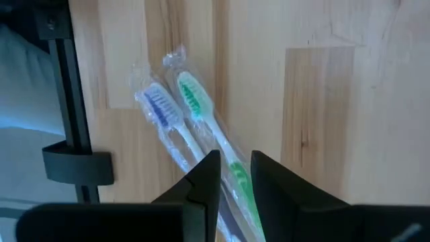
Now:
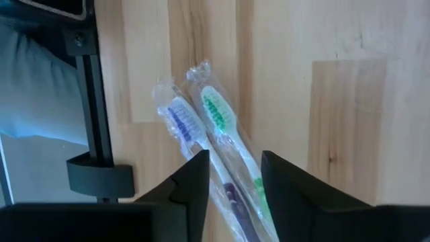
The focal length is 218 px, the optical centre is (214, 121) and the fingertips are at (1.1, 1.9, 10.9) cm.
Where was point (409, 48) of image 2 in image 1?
[374, 37]
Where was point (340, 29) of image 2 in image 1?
[312, 16]
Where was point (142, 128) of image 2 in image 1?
[120, 114]
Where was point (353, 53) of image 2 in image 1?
[324, 41]
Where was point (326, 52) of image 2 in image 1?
[299, 39]
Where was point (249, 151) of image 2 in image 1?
[226, 136]
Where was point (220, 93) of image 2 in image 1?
[196, 79]
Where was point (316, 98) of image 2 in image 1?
[289, 85]
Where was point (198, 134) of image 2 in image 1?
[175, 119]
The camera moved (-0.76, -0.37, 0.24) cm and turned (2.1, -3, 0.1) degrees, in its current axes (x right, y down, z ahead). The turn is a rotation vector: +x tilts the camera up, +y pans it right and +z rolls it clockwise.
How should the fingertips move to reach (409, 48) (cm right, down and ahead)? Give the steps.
In image 1: (374, 37)
Lens distortion: small
Corrected for the turn = (374, 37) rotated by (-2.1, 3, -0.1) degrees = (390, 43)
Disparity in x = 390 - 409 = -19 px
Pixels from centre = 390 - 214 = 176 px
Depth = (focal length * move right - pixels from centre * move ahead) / disparity = (218 * (-0.76) - 176 * 0.24) / (-19) = (-165.68 - 42.24) / (-19) = -207.92 / (-19) = 10.9 cm
Right of the camera: about 9.9 cm
Down from the camera: about -3.7 cm
From the fingertips = (right, down, depth) - fingertips = (9.9, -3.7, 10.9) - (1.1, 1.9, 10.9) = (8.8, -5.6, 0.0) cm
Between the fingers? no
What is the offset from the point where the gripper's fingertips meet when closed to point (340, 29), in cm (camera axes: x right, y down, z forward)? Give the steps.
In image 1: (312, 16)
Lens distortion: small
Corrected for the turn = (312, 16) rotated by (-2.1, 3, -0.1) degrees = (324, 23)
Disparity in x = 324 - 340 = -16 px
Pixels from centre = 324 - 214 = 110 px
Depth = (focal length * move right - pixels from centre * move ahead) / disparity = (218 * (-0.76) - 110 * 0.24) / (-16) = (-165.68 - 26.4) / (-16) = -192.08 / (-16) = 12.0 cm
Right of the camera = (x - centre x) * depth / focal length = (340 - 214) * 12.0 / 218 = 6.9 cm
Down from the camera = (y - centre y) * depth / focal length = (29 - 121) * 12.0 / 218 = -5.1 cm
From the fingertips = (right, down, depth) - fingertips = (6.9, -5.1, 12.0) - (1.1, 1.9, 10.9) = (5.8, -7.0, 1.1) cm
Between the fingers? no
